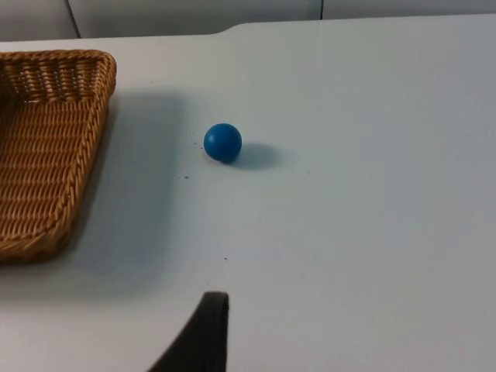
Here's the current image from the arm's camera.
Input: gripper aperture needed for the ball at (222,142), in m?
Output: 0.042 m
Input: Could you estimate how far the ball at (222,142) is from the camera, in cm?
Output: 49.8 cm
